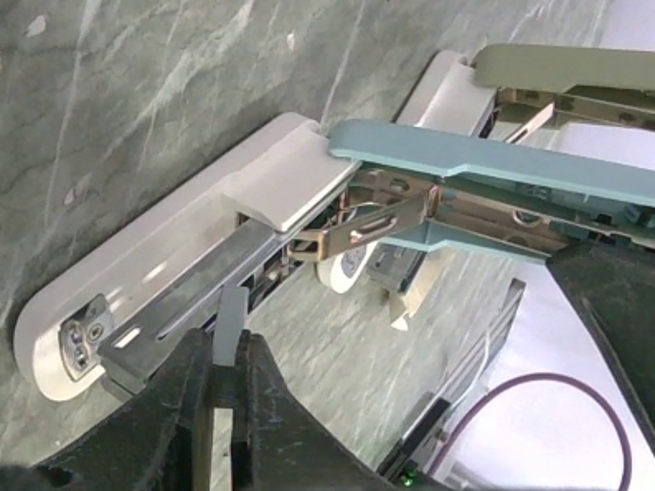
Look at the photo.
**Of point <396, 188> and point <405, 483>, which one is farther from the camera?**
point <405, 483>

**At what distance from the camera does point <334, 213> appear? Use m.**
0.189 m.

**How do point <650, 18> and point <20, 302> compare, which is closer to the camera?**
Point <20, 302> is nearer.

